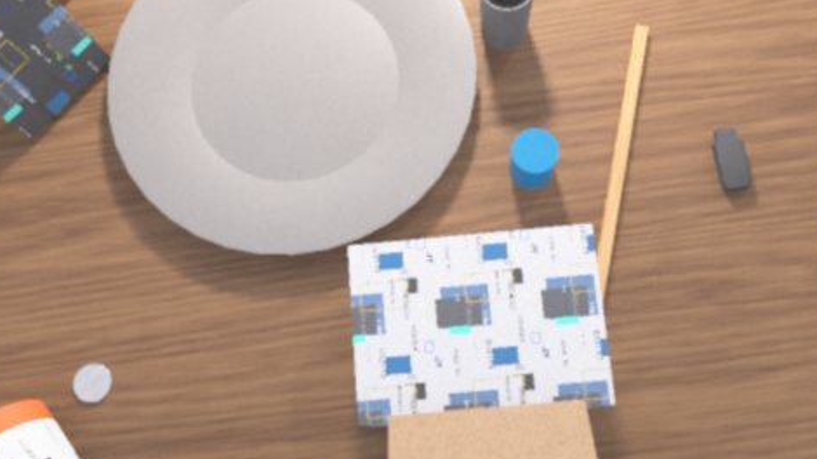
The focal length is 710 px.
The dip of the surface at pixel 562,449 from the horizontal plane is 27 degrees.
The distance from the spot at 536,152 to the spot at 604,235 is 7cm.
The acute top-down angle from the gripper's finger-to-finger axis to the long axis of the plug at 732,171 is 82 degrees.
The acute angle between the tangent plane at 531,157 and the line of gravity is 90 degrees.
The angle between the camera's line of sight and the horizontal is 73 degrees.
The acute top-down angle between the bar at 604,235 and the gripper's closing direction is 78 degrees.
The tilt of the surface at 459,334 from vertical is 90 degrees.
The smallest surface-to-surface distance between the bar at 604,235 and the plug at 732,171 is 6cm.
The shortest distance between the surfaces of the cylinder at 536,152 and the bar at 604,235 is 4cm.
